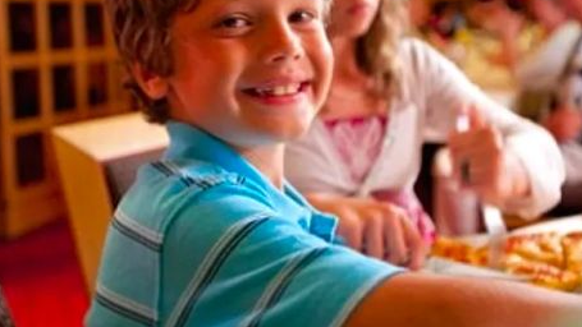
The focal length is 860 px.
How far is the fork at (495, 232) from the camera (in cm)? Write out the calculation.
Endpoints: (489, 204), (497, 268)
True span: about 9.1 cm
Span in pixels = sqrt((497 - 489)^2 + (268 - 204)^2) = 64 px
Distance = focal length * true span / span in pixels = 860 * 9.1 / 64 = 122.3 cm
